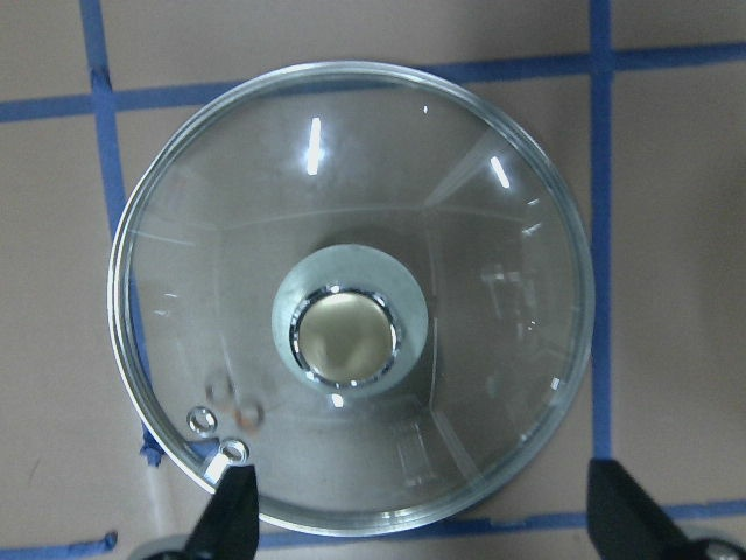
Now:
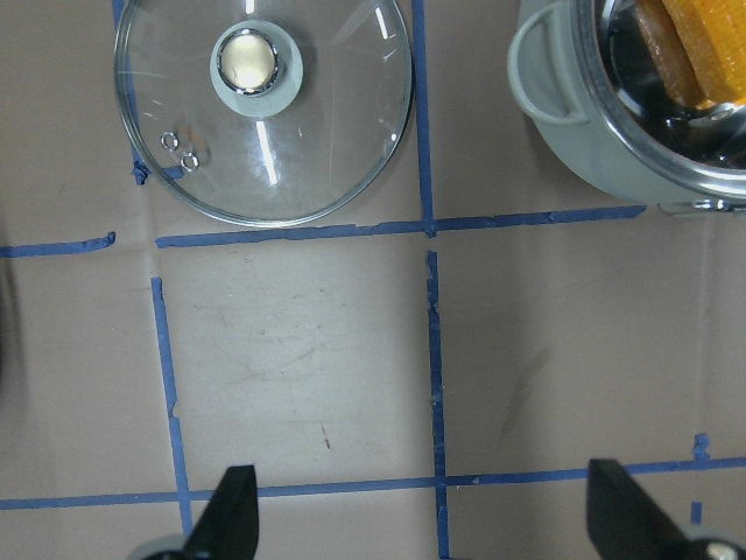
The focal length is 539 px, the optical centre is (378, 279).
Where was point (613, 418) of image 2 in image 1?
out of view
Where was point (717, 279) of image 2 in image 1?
out of view
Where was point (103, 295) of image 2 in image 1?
out of view
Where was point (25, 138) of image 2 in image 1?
out of view
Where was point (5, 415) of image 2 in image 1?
out of view
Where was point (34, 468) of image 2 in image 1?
out of view
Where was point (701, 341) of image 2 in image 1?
out of view
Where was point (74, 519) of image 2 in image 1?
out of view
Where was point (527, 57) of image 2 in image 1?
out of view
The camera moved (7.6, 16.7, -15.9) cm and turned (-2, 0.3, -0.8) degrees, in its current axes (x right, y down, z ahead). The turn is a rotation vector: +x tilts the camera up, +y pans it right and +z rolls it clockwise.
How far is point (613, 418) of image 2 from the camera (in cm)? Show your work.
Same point in image 1: out of view, so can't triangulate
Depth: about 48.5 cm
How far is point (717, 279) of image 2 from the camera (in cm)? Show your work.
Same point in image 1: out of view, so can't triangulate
Depth: about 46.2 cm
